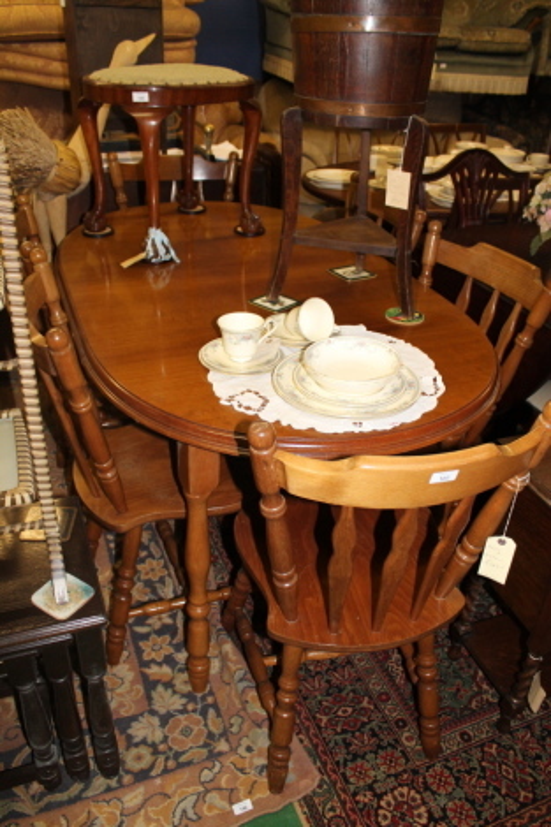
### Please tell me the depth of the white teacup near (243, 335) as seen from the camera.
1.69 m

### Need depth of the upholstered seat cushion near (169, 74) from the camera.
2.32 m

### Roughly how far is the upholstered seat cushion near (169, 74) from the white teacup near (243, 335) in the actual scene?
0.96 m

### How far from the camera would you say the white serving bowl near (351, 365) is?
1.68 m

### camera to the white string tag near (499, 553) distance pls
1.60 m

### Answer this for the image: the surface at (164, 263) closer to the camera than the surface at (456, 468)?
no

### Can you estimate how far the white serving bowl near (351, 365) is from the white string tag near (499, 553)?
0.42 m

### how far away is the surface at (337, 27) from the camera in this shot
1.72 m

